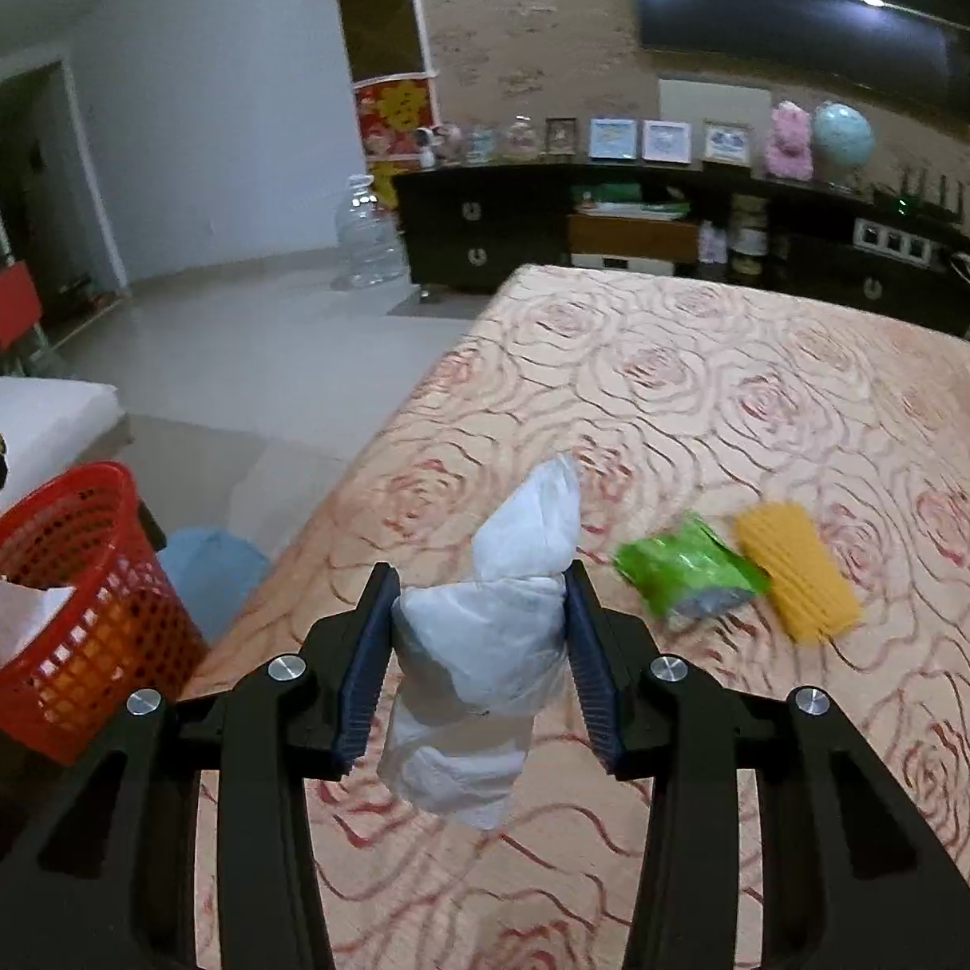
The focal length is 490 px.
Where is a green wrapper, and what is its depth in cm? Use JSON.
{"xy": [684, 572], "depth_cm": 20.5}
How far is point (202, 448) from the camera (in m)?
1.116
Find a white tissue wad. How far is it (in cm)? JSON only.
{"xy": [481, 651], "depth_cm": 9.5}
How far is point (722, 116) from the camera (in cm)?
112.8
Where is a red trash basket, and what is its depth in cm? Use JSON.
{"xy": [121, 632], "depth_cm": 19.4}
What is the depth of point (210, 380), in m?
1.403
